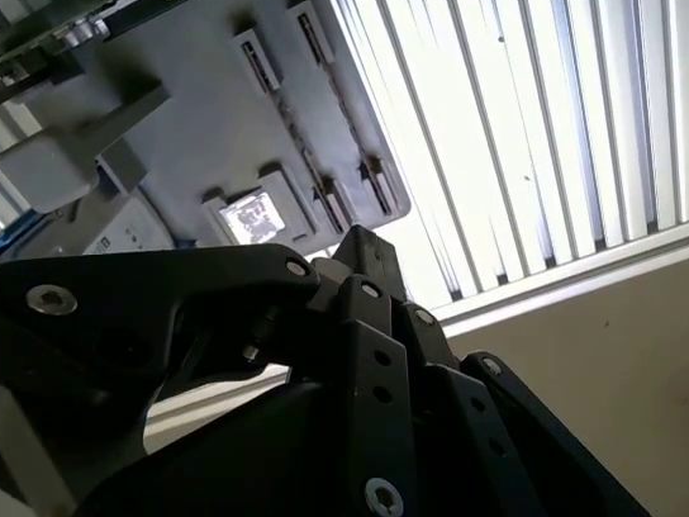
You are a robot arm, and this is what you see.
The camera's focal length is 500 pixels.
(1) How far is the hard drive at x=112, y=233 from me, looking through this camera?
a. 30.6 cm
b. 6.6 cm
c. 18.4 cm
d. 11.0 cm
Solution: a
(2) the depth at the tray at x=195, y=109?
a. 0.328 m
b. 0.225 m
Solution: a
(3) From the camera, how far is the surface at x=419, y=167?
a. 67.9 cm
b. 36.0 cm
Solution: b
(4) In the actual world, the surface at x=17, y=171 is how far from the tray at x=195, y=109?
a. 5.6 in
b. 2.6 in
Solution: a
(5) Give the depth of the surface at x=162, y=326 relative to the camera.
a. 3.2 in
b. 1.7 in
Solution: a
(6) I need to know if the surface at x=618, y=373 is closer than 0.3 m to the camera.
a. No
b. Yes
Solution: a
